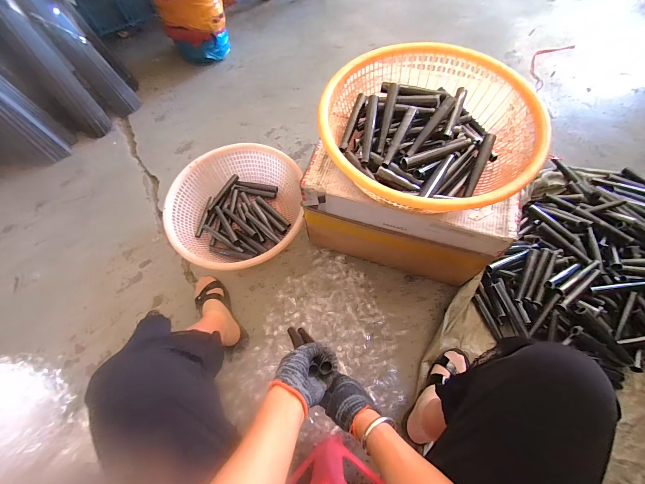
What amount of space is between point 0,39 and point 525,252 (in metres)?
1.724

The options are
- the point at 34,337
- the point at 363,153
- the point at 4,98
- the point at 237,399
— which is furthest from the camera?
the point at 4,98

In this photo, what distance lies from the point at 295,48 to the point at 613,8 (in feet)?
4.516

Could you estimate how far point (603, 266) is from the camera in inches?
29.63

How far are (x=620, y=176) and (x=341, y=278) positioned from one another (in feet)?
2.984

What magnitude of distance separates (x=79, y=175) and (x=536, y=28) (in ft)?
6.206

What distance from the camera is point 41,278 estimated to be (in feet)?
2.892

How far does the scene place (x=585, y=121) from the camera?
99.9 centimetres

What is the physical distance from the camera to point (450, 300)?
0.781m

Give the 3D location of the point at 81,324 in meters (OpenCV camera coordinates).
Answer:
(-0.681, 0.235, 0.807)

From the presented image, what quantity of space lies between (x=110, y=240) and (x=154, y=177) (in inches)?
10.09

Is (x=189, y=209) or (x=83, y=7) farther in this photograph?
(x=83, y=7)

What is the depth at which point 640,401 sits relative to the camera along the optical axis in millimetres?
668

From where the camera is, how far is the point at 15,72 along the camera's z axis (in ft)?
3.192

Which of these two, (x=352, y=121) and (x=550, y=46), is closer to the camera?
(x=352, y=121)

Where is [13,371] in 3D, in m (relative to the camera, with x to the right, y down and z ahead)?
(-0.687, 0.288, 0.634)

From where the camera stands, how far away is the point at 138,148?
106.7 cm

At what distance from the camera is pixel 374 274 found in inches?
33.29

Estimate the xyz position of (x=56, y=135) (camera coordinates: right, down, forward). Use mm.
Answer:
(-969, -386, 1039)

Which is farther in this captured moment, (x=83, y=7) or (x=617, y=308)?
(x=83, y=7)

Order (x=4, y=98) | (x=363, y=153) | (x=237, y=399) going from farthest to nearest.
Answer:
(x=4, y=98), (x=237, y=399), (x=363, y=153)

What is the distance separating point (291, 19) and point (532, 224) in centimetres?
144.9

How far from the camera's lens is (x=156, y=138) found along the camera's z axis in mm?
1073
